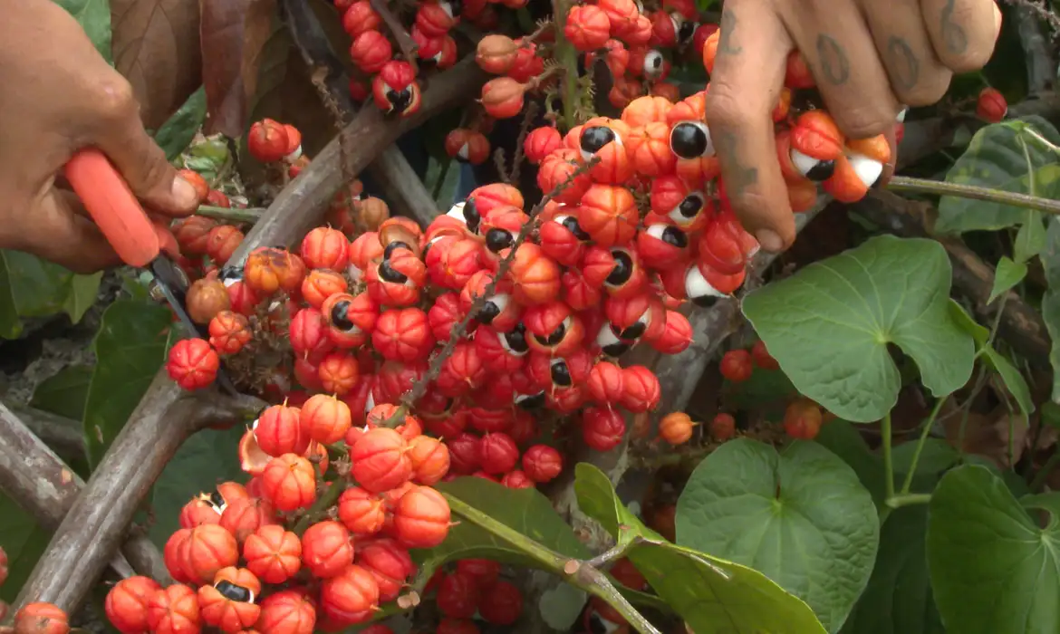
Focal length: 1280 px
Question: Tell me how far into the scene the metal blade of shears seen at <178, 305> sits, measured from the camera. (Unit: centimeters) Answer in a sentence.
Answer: The estimated depth of the metal blade of shears seen at <178, 305> from the camera is 35.0 cm.

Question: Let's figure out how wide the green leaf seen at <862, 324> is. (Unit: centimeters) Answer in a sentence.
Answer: The width of the green leaf seen at <862, 324> is 5.5 cm.

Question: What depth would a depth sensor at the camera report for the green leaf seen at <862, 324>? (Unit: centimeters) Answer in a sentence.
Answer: Along the camera's viewing axis, the green leaf seen at <862, 324> is 37.0 cm out.

